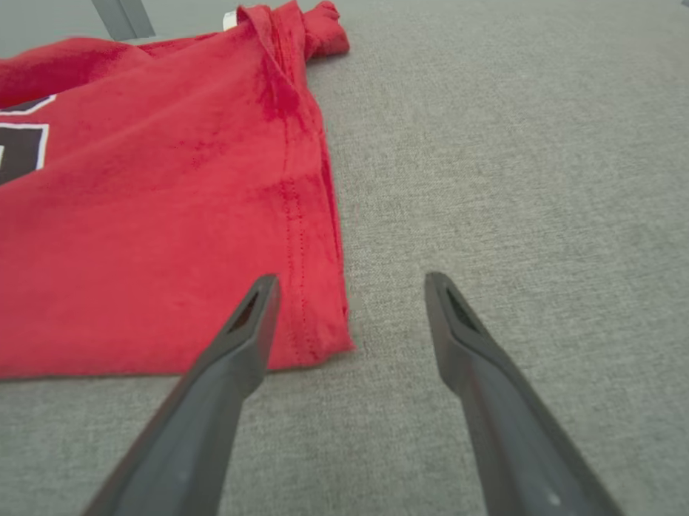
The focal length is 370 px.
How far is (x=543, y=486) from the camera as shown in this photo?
55mm

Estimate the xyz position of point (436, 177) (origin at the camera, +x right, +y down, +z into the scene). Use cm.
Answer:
(4.0, -3.5, 16.1)

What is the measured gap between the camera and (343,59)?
0.231 m

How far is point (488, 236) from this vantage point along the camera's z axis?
14.2 centimetres

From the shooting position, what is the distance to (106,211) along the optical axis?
0.505ft

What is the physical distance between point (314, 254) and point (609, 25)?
0.282 m

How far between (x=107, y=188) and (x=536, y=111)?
209 millimetres

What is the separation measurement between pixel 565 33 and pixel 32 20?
0.733m

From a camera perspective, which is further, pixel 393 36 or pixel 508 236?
pixel 393 36

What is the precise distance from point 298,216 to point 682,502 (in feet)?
0.477

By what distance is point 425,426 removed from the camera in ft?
0.351

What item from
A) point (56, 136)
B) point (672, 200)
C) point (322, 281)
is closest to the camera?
point (322, 281)

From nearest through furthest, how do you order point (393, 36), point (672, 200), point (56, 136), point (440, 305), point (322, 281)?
point (440, 305), point (322, 281), point (672, 200), point (56, 136), point (393, 36)

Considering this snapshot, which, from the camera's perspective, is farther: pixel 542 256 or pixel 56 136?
pixel 56 136

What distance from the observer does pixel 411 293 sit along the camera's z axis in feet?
0.425

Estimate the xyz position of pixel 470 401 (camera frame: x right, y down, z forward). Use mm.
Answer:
(26, 30, 76)

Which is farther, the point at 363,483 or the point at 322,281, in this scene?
the point at 322,281

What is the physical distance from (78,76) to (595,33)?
33.7 centimetres

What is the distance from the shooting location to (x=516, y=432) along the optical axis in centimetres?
6.3

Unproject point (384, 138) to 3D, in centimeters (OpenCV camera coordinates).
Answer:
(2.0, -5.8, 17.8)

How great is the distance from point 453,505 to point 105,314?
126 mm

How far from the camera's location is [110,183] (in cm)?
15.9

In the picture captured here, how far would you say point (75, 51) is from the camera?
21.3 centimetres
